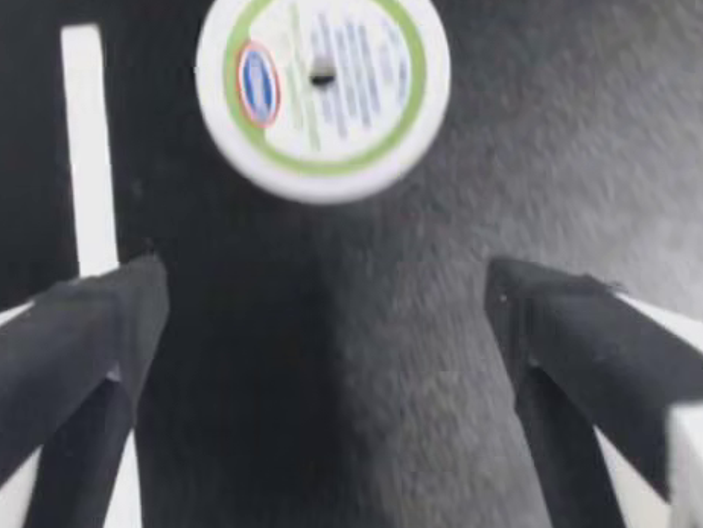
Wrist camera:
(1) How far into the scene is pixel [273, 376], counting from the camera in m? Just the number.
Solution: 0.229
(2) Can you tell how far pixel [499, 454] is from the camera in m? Just the number.
Solution: 0.228
(3) Tell me which of pixel [326, 120] and pixel [192, 391] is more distant from the lens.
Solution: pixel [192, 391]
(4) Check which of pixel [87, 180] and pixel [238, 35] is farther from the camera.
Solution: pixel [87, 180]
(5) Where along the depth axis is pixel [105, 256], counting from the camera in m? Just the number.
Solution: 0.230
